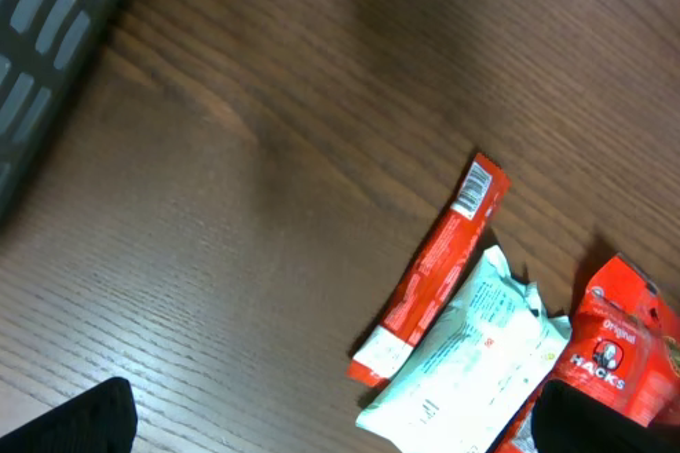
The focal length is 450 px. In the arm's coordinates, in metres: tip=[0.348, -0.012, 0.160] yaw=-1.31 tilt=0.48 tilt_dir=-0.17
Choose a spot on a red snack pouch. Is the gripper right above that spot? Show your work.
Red snack pouch: at (430, 280)
Where the gripper would land: (266, 297)
Gap right in the picture ~ 0.096 m
Gap up in the picture ~ 0.011 m
Picture right, in the arm's axes = (cos(yaw), sin(yaw)) = (cos(-1.31), sin(-1.31)) = (0.258, -0.966)
Picture up, in the arm's axes = (-sin(yaw), cos(yaw)) = (0.966, 0.258)
Move = gap right * picture right + gap up * picture up = 0.096 * (0.258, -0.966) + 0.011 * (0.966, 0.258) = (0.035, -0.090) m
Goal = tip + move = (0.348, -0.012) + (0.035, -0.090) = (0.383, -0.102) m
Distance to move = sqrt(0.035**2 + (-0.090)**2) = 0.097 m
Lined up (within 0.02 m)? 0.097 >= 0.02, so no
